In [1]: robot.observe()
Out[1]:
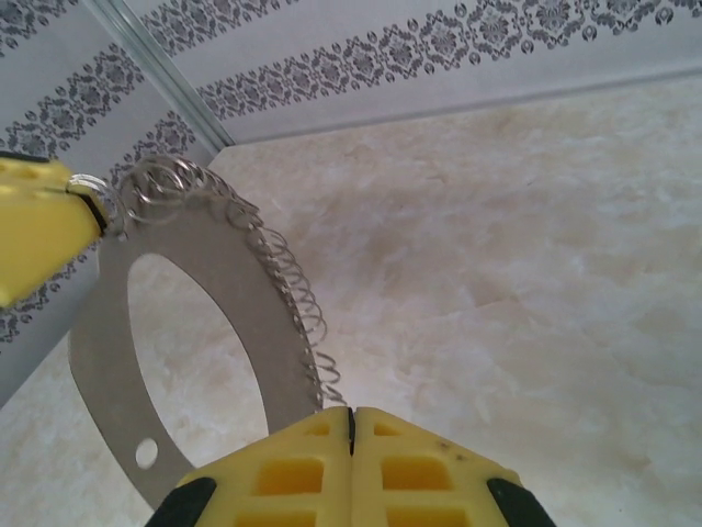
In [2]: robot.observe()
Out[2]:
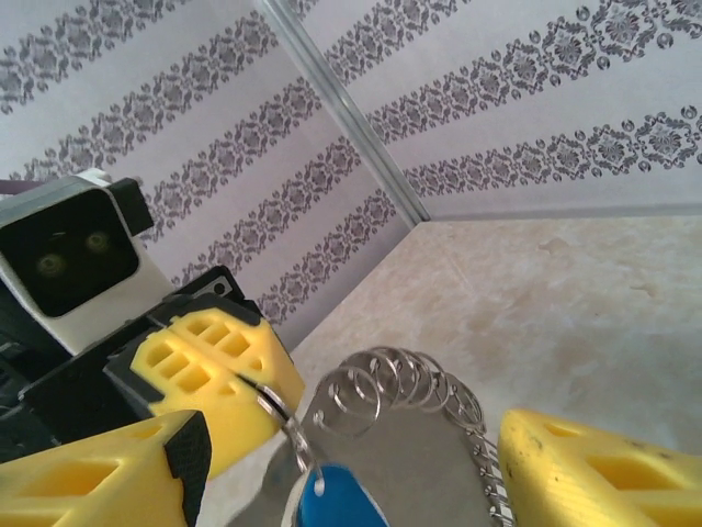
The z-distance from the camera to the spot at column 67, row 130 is 66.6 centimetres.
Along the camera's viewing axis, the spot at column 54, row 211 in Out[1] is 13.7 centimetres out.
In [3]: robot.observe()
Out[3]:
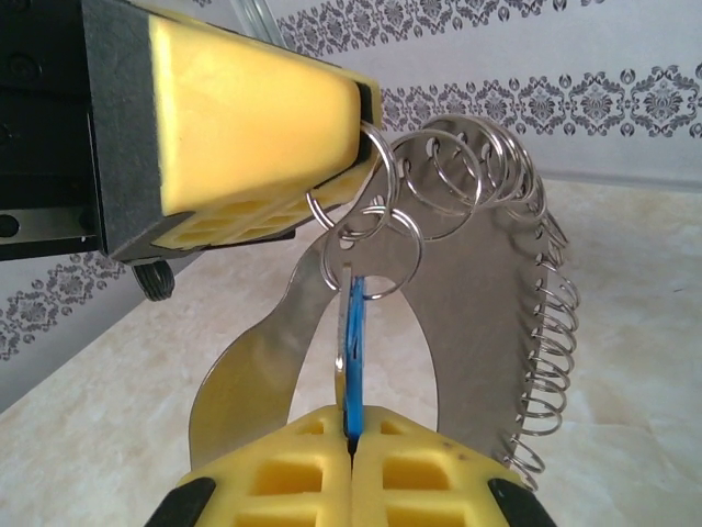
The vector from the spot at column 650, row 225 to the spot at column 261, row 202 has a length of 42.4 centimetres.
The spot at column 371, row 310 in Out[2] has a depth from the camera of 73.6 centimetres.
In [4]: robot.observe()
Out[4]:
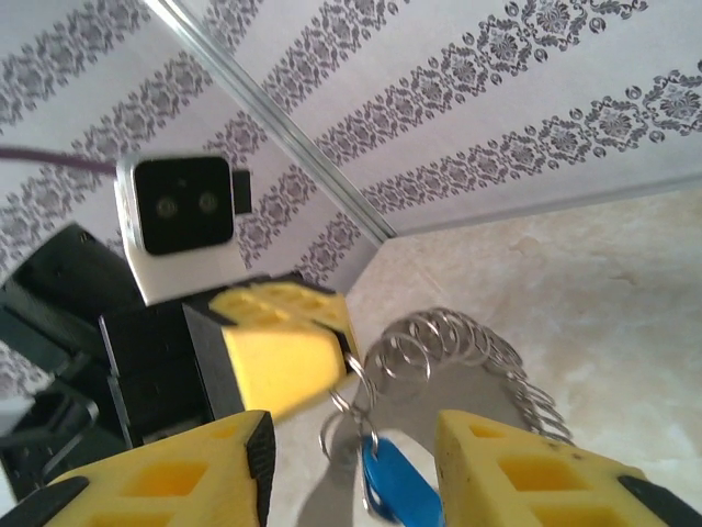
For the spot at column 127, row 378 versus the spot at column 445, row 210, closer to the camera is the spot at column 127, row 378.
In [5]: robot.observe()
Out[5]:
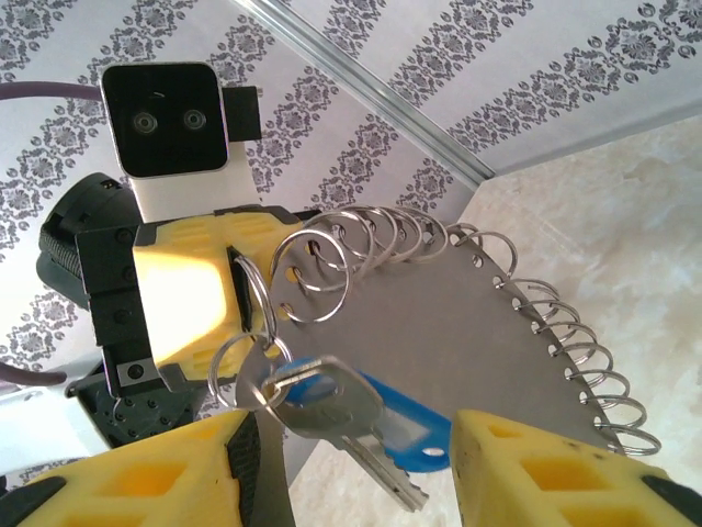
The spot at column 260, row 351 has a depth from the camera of 11.2 centimetres.
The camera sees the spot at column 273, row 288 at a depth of 11.3 centimetres.
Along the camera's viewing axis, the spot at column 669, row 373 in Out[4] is 31.4 centimetres out.
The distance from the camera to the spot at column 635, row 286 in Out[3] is 35.1 centimetres.
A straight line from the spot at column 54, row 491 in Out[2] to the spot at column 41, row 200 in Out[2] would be 12.5 centimetres long.
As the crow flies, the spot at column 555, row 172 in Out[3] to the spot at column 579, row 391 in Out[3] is 31.7 centimetres.
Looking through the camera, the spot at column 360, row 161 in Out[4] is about 79.1 centimetres away.
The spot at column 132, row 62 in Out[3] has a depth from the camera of 8.0 centimetres.
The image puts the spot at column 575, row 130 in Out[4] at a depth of 48.7 centimetres.
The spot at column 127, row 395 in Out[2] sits 15.3 centimetres from the camera.
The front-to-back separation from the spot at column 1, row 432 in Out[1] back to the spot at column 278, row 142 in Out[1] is 16.2 centimetres.
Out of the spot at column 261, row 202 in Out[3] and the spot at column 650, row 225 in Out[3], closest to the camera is the spot at column 261, row 202 in Out[3].
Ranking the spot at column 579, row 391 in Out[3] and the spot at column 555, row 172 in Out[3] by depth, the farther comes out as the spot at column 555, row 172 in Out[3].
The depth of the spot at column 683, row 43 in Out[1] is 39.2 centimetres.
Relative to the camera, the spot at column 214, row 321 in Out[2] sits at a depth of 17.4 centimetres.
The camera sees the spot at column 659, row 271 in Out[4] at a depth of 37.9 centimetres.
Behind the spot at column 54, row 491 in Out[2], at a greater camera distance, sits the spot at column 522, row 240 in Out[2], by 55.0 centimetres.
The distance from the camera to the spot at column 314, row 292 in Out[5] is 12.9 centimetres.
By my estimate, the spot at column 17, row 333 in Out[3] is 60.4 centimetres from the camera.
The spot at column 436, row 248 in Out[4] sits 70.7 centimetres from the camera.
